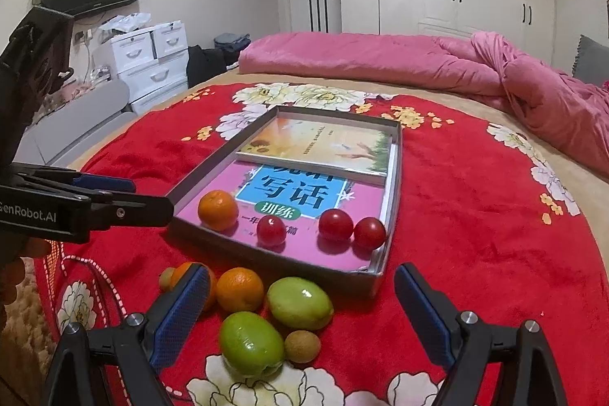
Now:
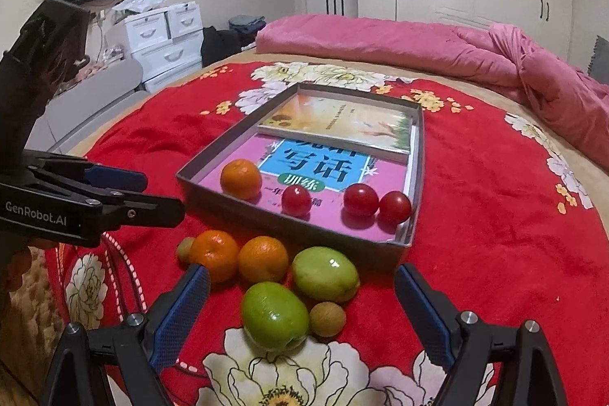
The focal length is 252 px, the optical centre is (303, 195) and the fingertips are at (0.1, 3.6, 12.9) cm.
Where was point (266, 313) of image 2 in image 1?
[241, 343]
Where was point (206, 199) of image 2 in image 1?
[184, 231]
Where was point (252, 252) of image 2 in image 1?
[228, 284]
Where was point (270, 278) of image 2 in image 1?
[246, 308]
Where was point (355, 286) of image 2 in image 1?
[329, 314]
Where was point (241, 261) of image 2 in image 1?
[218, 292]
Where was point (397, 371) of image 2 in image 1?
[372, 395]
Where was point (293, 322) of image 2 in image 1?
[267, 351]
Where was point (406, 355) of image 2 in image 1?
[380, 379]
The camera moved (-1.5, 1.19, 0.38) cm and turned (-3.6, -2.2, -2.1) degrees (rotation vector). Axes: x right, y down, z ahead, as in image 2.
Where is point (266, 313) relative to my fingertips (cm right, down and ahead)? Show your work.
Same point in image 1: (241, 343)
Lens distortion: too large to triangulate
Estimated depth ≈ 14.2 cm
Right of the camera ≈ -2.3 cm
Down from the camera ≈ 7.3 cm
Offset = (right, down, depth) − fingertips = (-2.3, 7.3, 14.2) − (0.1, 3.6, 12.9) = (-2.4, 3.7, 1.3) cm
Is that point where the fingertips would close? no
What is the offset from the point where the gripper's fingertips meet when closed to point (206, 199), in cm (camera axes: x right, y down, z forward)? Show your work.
Same point in image 1: (184, 231)
Lens distortion: too large to triangulate
Estimated depth ≈ 22.6 cm
Right of the camera ≈ -9.3 cm
Down from the camera ≈ 0.4 cm
Offset = (right, down, depth) − fingertips = (-9.3, 0.4, 22.6) − (0.1, 3.6, 12.9) = (-9.4, -3.2, 9.7) cm
Is that point where the fingertips would close? no
